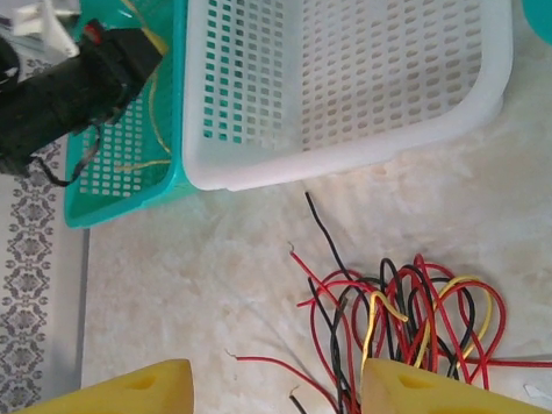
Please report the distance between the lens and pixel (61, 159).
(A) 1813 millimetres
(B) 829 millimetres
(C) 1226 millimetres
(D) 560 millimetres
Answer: B
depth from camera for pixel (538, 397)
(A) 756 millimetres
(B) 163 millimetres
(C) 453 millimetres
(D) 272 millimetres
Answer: D
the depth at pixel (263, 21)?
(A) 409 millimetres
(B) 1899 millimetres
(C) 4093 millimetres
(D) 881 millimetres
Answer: A
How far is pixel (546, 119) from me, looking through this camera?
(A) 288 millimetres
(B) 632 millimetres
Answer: A
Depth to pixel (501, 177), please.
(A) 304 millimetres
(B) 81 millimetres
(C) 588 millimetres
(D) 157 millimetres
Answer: A
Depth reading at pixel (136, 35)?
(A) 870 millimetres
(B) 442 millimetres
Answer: B
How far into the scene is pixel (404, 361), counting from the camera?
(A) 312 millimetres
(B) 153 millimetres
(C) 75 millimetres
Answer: A
